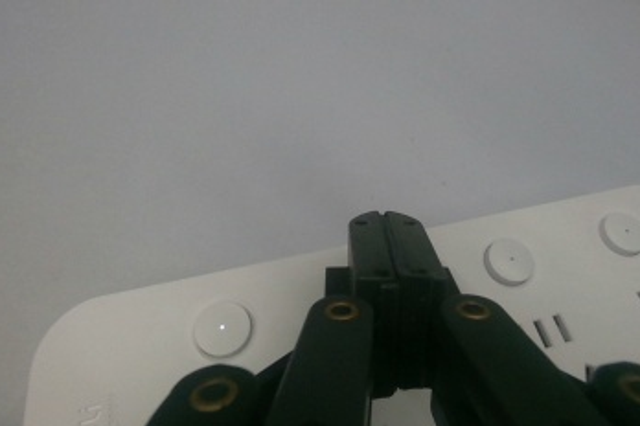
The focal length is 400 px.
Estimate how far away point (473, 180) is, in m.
0.173
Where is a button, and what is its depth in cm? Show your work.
Location: (223, 327)
Edge pixels: (194, 329), (251, 329)
Size in the image = 251 - 194 = 57 px
True size ≈ 1.5 cm
Distance = focal length * true size / size in the image = 400 * 1.5 / 57 = 10.5 cm
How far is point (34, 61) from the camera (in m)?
0.186
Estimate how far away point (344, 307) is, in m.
0.068
